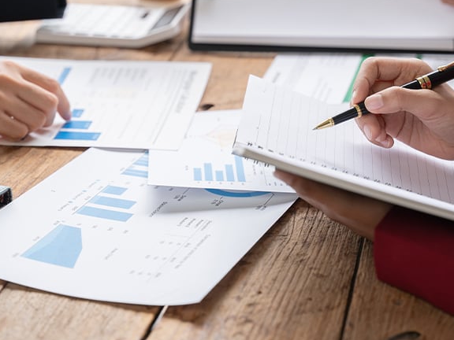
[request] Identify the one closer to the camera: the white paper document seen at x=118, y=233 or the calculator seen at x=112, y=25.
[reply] The white paper document.
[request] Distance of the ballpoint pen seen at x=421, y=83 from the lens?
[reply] 84.9cm.
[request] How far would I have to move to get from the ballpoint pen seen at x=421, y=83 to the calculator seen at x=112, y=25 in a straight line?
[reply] 45.5cm.
